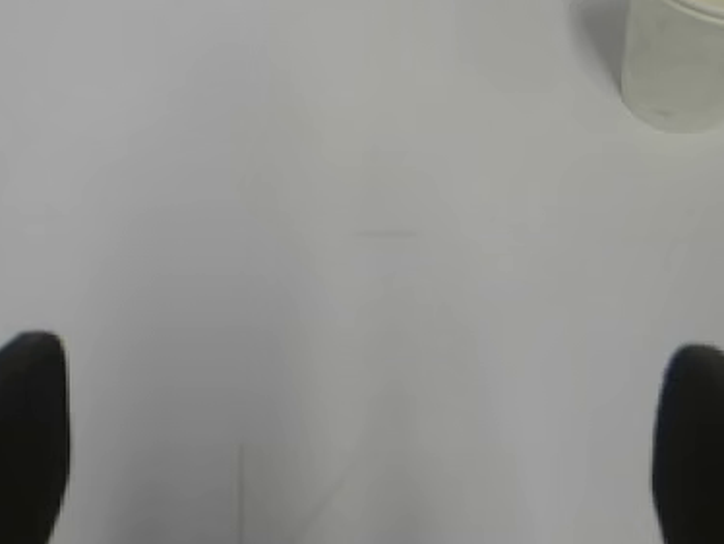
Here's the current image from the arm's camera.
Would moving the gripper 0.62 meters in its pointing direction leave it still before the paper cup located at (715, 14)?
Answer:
Nope
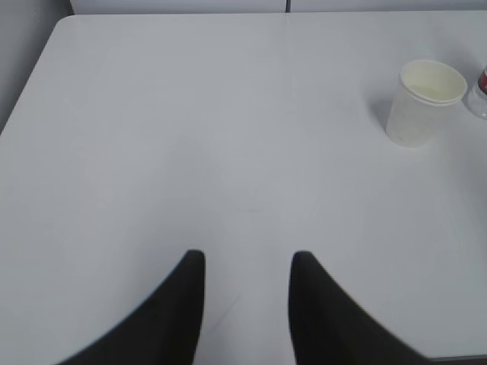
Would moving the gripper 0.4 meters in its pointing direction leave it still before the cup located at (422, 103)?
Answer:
Nope
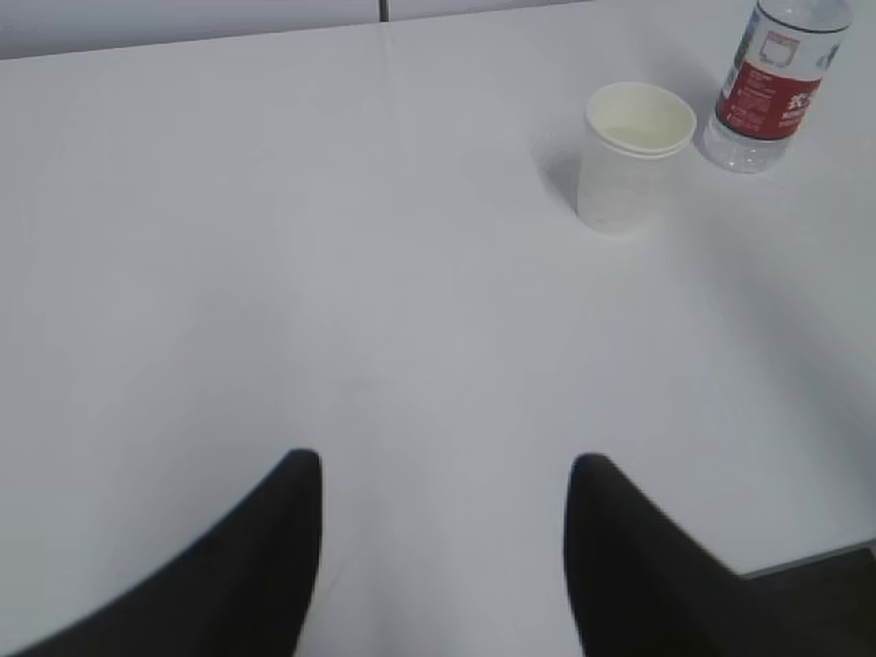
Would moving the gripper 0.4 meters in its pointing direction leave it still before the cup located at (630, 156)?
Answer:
Nope
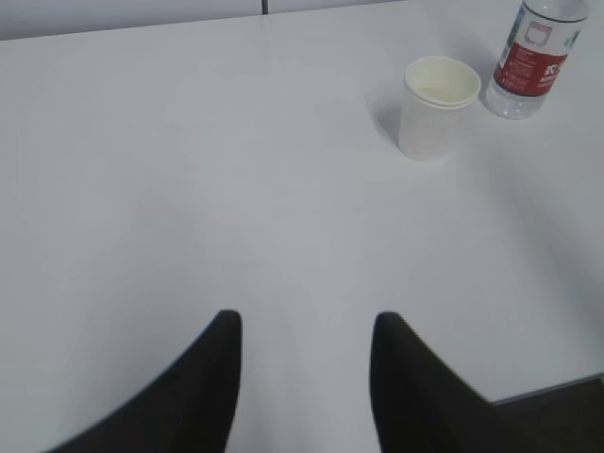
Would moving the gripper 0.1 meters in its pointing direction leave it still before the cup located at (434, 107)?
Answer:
Yep
